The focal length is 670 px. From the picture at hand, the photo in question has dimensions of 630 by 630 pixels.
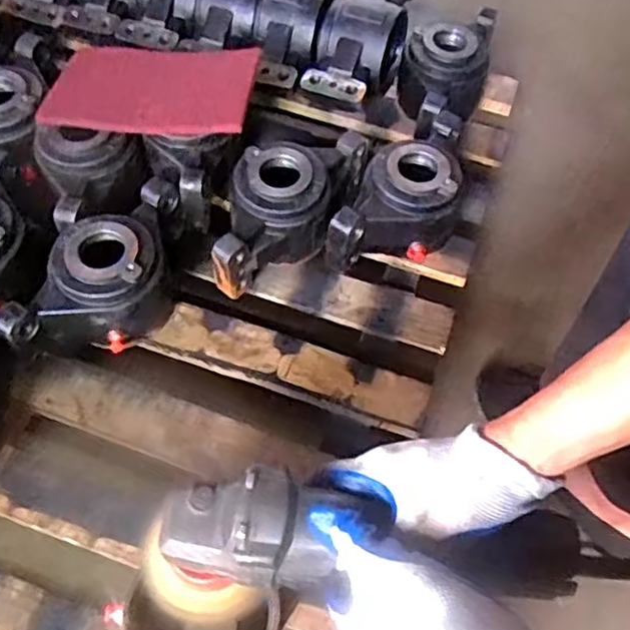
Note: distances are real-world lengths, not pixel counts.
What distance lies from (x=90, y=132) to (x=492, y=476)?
57.6cm

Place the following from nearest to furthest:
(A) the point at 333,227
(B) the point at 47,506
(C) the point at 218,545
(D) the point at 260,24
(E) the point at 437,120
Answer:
(C) the point at 218,545 → (B) the point at 47,506 → (A) the point at 333,227 → (E) the point at 437,120 → (D) the point at 260,24

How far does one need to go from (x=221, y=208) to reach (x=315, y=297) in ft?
0.573

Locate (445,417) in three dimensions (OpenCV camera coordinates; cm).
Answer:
(15.5, 12.2, 79.1)

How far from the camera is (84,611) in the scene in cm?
58.0

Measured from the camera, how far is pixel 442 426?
30.98 inches

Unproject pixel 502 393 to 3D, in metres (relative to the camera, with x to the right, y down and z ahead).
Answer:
(0.221, 0.092, 0.782)

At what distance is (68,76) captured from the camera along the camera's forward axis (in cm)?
79.4

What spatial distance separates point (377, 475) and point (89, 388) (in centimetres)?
37.1

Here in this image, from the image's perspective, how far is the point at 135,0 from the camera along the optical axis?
0.913 metres

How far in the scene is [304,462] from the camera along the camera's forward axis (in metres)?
0.650

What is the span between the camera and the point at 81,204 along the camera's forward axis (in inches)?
28.41

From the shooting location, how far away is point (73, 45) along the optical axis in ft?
3.249

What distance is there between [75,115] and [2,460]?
37.4 centimetres

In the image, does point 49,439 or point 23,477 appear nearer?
point 23,477

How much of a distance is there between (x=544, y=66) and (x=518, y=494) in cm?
97.5

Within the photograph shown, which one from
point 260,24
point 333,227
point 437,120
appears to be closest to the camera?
point 333,227

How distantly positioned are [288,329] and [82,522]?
1.173 ft

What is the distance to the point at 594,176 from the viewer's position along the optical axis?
3.199 feet

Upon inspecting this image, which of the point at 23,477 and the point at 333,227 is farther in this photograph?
the point at 333,227

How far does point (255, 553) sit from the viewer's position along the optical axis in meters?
0.403

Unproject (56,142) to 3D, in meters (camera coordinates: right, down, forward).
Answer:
(-0.285, -0.190, 0.744)
